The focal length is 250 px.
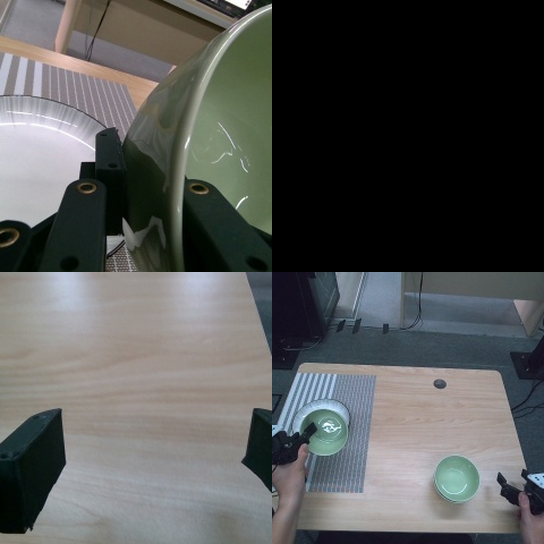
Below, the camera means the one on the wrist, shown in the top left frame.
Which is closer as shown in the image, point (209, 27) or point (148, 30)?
point (148, 30)

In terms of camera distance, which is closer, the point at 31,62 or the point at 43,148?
the point at 43,148

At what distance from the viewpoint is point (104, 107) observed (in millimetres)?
362

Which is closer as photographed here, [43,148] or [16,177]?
[16,177]

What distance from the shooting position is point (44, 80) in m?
0.341

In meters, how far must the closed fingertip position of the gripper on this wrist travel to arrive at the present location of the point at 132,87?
0.354

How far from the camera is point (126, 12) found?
4.932ft

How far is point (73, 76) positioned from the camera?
0.387 metres

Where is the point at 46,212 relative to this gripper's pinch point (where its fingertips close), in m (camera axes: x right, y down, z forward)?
(-0.069, 0.056, 0.081)

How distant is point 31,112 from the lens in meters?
0.250

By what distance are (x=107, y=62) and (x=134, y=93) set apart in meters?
1.868

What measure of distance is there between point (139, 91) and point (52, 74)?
0.165 metres

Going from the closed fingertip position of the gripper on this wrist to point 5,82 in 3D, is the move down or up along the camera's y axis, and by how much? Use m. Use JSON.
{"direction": "up", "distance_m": 0.077}

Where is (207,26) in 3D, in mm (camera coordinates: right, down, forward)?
(483, -745, 1740)

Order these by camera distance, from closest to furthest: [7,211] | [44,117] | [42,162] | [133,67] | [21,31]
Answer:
[7,211]
[42,162]
[44,117]
[21,31]
[133,67]

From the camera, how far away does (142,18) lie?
156.1 centimetres

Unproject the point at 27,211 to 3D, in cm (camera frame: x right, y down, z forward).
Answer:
(-8.7, 6.1, 18.8)

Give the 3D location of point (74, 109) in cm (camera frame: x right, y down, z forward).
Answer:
(-6.9, -3.0, 26.8)

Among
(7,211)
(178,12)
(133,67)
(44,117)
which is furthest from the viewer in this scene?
(133,67)

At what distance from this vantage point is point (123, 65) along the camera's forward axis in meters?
2.320

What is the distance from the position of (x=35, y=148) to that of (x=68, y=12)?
5.275ft

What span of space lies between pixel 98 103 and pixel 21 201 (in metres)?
0.200

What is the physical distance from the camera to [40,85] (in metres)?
0.327

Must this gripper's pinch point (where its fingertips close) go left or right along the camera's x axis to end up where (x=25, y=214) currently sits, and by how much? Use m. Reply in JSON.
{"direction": "left", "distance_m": 0.083}

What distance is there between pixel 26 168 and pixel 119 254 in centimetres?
11.1

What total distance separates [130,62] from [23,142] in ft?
7.644

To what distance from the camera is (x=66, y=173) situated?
0.761ft
